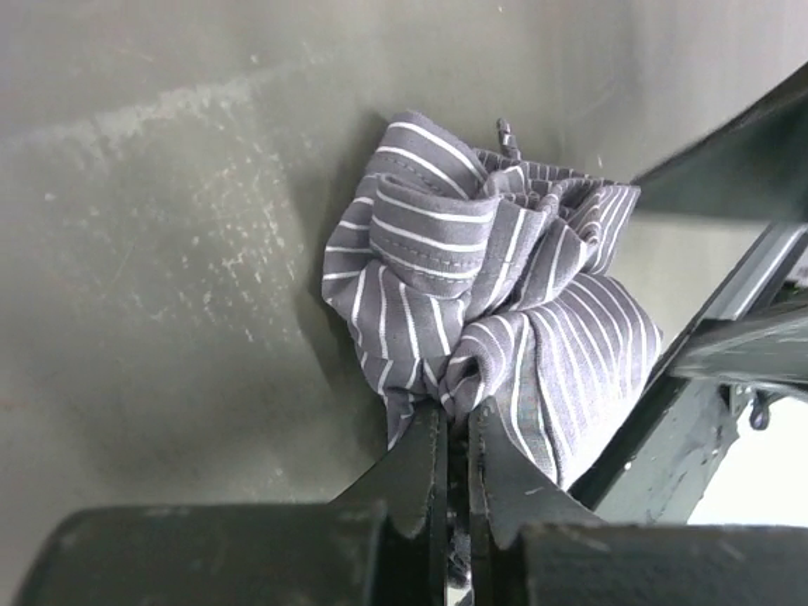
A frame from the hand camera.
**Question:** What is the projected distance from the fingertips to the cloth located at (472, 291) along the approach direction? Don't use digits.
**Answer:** one centimetre

